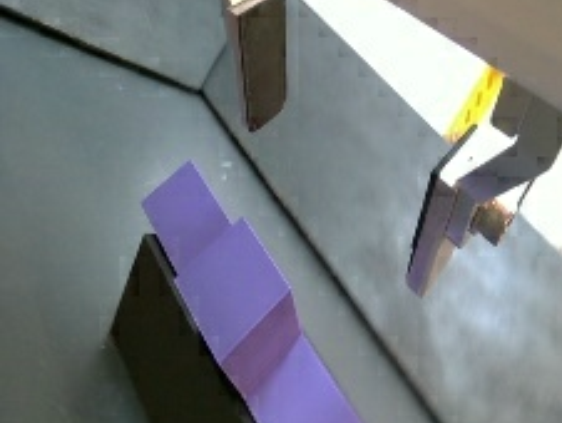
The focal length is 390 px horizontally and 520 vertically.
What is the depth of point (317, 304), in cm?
34.8
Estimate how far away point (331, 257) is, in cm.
40.4
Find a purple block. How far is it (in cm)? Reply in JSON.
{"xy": [187, 217], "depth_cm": 18.5}
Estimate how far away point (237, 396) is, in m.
0.154
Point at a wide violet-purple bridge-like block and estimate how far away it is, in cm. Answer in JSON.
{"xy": [244, 309], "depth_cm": 13.0}
